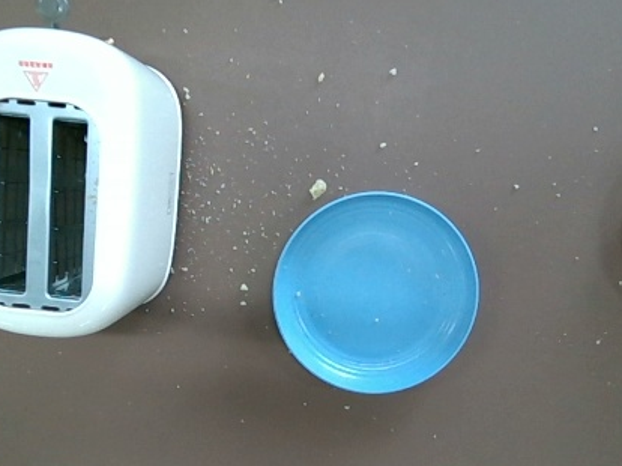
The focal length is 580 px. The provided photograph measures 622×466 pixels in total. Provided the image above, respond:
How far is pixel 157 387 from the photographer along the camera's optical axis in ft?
1.94

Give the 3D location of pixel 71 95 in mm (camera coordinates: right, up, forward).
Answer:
(-165, 95, 402)

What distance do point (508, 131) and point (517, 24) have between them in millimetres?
98

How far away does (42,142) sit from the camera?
0.41 m

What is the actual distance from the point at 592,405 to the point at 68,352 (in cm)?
54.3

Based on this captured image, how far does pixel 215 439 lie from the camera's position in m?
0.60

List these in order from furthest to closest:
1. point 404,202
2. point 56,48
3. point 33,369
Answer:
1. point 33,369
2. point 404,202
3. point 56,48

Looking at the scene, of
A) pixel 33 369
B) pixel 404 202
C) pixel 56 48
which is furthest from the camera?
pixel 33 369

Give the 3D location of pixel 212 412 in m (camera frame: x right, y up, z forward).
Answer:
(-0.103, -0.187, 0.593)

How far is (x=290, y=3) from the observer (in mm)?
554

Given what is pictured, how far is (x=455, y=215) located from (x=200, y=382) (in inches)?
12.11

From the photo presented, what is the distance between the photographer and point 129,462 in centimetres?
59.8

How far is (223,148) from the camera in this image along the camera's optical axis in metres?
0.57

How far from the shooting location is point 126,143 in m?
0.41

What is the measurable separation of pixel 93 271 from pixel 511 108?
405 mm

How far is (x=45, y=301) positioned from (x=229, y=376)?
22.5 cm

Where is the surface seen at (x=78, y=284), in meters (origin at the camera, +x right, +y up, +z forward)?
(-0.186, -0.042, 0.459)

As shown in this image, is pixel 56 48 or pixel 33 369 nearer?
pixel 56 48

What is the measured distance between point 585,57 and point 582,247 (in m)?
0.18

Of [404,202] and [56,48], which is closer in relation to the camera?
[56,48]

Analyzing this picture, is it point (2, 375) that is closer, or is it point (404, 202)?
point (404, 202)

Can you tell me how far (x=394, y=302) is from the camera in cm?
57.7

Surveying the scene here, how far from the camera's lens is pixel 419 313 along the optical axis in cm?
57.7
